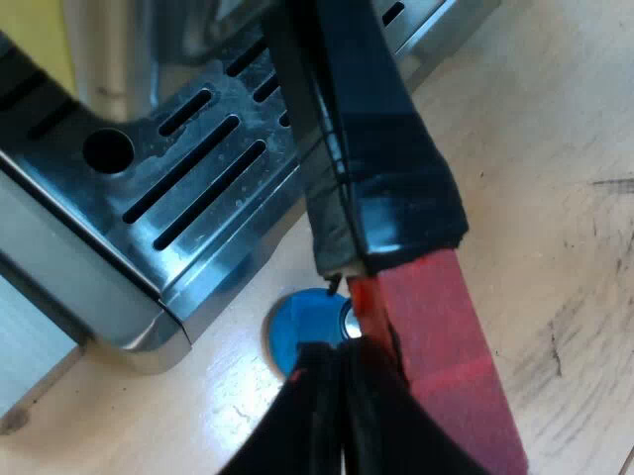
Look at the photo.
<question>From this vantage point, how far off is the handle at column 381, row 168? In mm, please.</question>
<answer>114 millimeters.</answer>
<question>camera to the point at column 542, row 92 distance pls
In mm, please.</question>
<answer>399 millimeters.</answer>
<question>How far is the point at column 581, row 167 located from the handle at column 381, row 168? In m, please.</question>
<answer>0.325 meters.</answer>
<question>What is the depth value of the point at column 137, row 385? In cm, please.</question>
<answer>27.4 centimeters.</answer>
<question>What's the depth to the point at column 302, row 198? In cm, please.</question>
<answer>27.0 centimeters.</answer>
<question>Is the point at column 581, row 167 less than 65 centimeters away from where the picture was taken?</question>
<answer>Yep.</answer>
